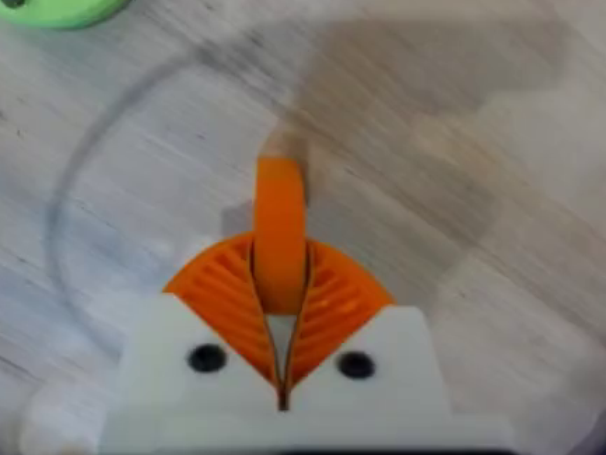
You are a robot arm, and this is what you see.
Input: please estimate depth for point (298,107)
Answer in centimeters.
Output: 24.6 cm
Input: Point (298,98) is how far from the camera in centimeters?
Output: 24.5 cm
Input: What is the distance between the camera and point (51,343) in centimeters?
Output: 27.5 cm
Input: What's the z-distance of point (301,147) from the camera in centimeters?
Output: 25.2 cm
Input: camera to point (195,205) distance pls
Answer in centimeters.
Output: 25.7 cm
